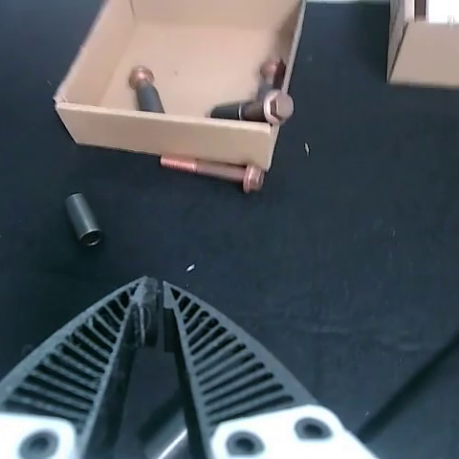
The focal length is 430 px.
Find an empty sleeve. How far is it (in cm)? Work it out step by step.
Pixel: (85, 218)
Opposite edges: (71, 195), (94, 245)
Apparent size = sqrt((94 - 71)^2 + (245 - 195)^2) = 55 px
Actual size ≈ 3.6 cm
Distance from the camera = focal length * actual size / apparent size = 430 * 3.6 / 55 = 28.1 cm
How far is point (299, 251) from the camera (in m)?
0.262
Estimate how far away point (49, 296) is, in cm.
26.7
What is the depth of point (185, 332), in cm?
11.0
